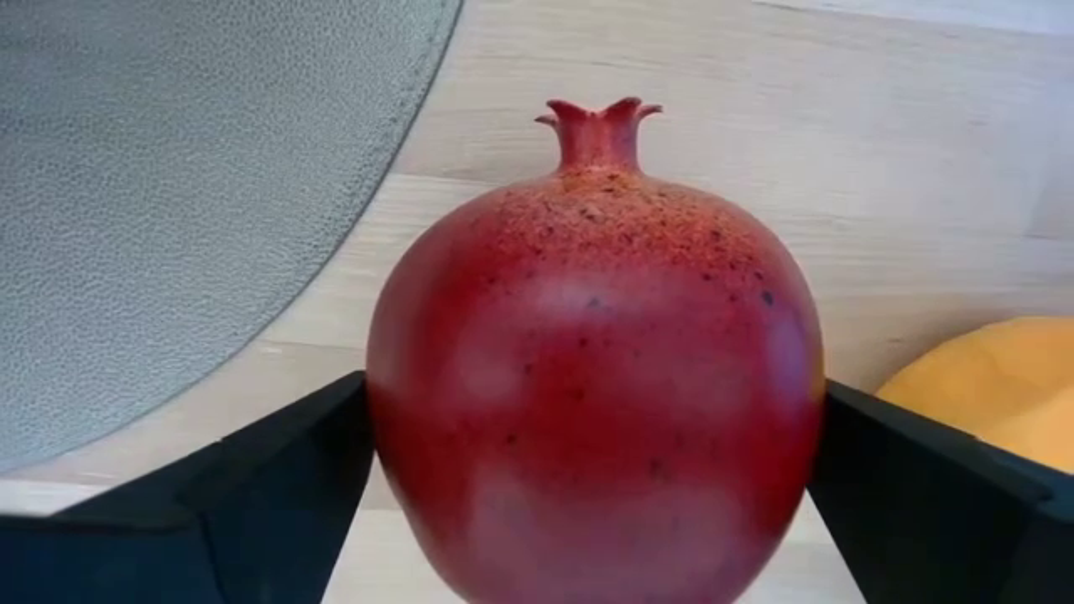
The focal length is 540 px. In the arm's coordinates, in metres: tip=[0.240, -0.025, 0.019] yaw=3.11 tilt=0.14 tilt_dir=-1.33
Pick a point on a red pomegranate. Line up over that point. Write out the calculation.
Red pomegranate: pixel (598, 363)
Where the gripper would land: (589, 390)
Error right in the picture ~ -0.002 m
Error up in the picture ~ 0.020 m
Picture right, in the arm's axes = (cos(yaw), sin(yaw)) = (cos(3.11), sin(3.11)) = (-1.000, 0.032)
Picture up, in the arm's axes = (-sin(yaw), cos(yaw)) = (-0.032, -1.000)
Move = error right * picture right + error up * picture up = -0.002 * (-1.000, 0.032) + 0.020 * (-0.032, -1.000) = (0.001, -0.020) m
Goal = tip + move = (0.240, -0.025) + (0.001, -0.020) = (0.241, -0.045) m
Length of the move = sqrt(0.001**2 + (-0.020)**2) = 0.02002 m
Already lined up (within 0.02 m)? 0.02002 >= 0.02, so no
